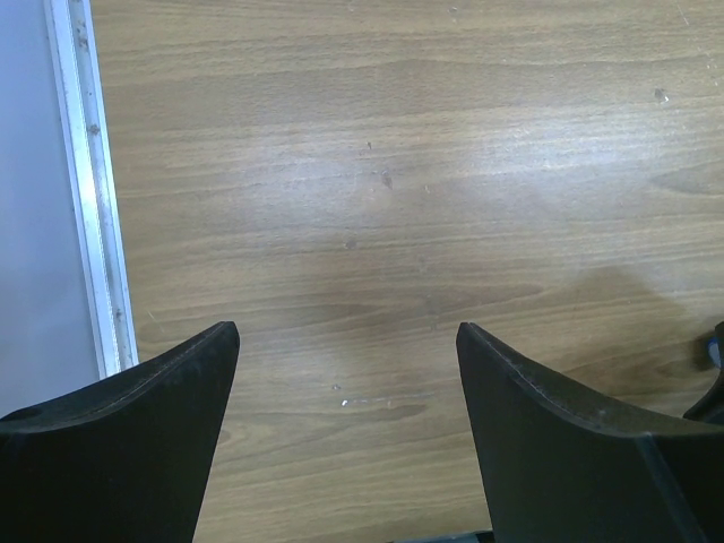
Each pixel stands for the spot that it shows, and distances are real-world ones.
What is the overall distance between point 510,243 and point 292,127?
0.535 ft

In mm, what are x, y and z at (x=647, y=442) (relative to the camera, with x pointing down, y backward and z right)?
(19, -50, 33)

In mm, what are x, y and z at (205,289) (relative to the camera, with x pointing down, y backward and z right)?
(8, -288, -104)

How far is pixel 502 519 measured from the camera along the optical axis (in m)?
0.104

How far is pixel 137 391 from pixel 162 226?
0.218m

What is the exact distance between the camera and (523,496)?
0.090 meters

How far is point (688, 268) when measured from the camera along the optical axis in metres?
0.312

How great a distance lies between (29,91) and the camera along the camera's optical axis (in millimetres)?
281

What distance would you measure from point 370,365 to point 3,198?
10.53 inches

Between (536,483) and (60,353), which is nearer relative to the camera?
(536,483)

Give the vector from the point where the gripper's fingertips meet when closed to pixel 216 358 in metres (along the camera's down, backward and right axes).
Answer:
(0.005, 0.019, -0.037)

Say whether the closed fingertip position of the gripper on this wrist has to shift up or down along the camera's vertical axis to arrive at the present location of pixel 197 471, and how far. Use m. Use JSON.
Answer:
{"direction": "down", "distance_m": 0.032}

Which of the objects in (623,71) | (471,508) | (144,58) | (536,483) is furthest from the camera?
(471,508)

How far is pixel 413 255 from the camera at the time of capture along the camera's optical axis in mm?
296

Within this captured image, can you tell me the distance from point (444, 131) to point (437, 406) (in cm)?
18.7

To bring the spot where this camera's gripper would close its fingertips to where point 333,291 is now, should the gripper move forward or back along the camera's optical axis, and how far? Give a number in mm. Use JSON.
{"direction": "forward", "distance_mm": 146}

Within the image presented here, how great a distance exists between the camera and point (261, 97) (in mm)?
276

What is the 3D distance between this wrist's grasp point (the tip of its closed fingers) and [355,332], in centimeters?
15.2

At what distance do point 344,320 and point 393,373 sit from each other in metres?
0.050

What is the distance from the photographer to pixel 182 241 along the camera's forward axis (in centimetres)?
28.4

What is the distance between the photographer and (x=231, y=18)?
269 mm

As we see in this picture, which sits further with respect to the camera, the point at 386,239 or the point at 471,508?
the point at 471,508

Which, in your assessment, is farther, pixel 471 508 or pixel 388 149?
pixel 471 508

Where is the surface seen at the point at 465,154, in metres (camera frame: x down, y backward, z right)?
(-0.080, -0.290, 0.066)

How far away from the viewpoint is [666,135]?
0.981 feet

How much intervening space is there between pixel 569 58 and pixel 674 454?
12.13 inches

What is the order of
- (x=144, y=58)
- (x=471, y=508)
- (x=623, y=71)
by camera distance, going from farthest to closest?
(x=471, y=508) → (x=623, y=71) → (x=144, y=58)
